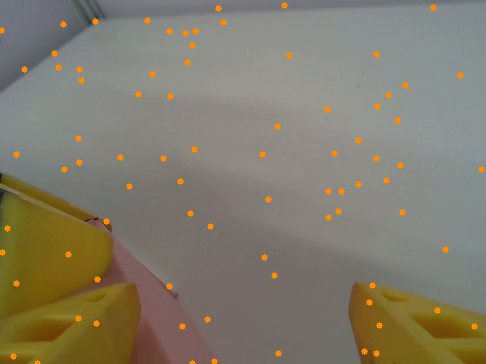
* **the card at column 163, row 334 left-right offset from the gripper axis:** Left: 5.4 centimetres
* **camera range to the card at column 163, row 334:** 19.1 centimetres
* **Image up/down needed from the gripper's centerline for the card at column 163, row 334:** Down
